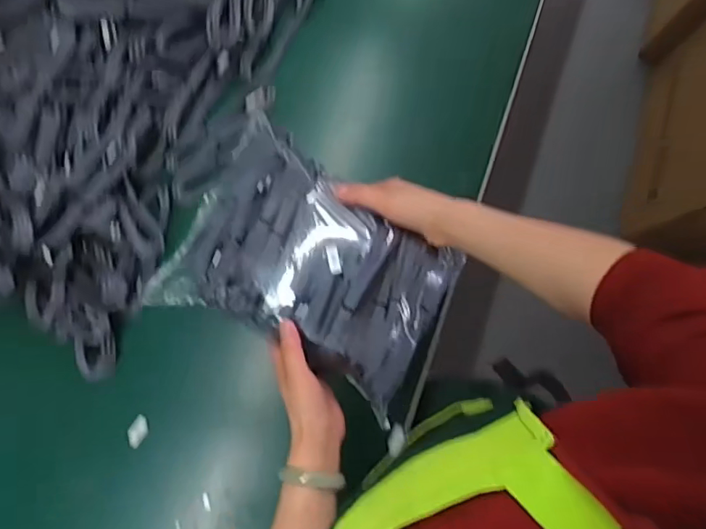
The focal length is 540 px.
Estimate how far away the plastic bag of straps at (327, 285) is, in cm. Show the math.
Endpoints: (178, 176), (439, 312)
Actual size ≈ 29.6 cm
Apparent size = √((439 - 178)² + (312 - 176)²) = 294 px
Distance = focal length · actual size / apparent size = 540 · 29.6 / 294 = 54.4 cm
